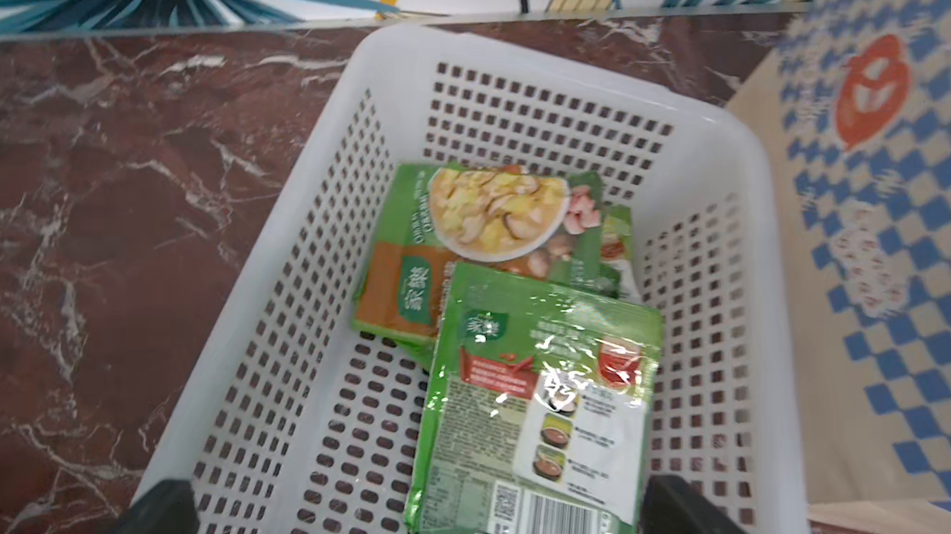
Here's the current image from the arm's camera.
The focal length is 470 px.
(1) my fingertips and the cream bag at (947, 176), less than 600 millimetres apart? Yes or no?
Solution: Yes.
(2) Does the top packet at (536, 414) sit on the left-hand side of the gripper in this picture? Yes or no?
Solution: No.
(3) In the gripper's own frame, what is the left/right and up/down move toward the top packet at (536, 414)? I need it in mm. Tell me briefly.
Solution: Go 71 millimetres right and 133 millimetres down.
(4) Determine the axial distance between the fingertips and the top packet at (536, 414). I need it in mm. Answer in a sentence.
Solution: The along-axis distance from the fingertips to the top packet at (536, 414) works out to 143 millimetres.
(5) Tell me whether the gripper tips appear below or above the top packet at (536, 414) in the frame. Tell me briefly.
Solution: In the frame, the gripper tips are below the top packet at (536, 414).
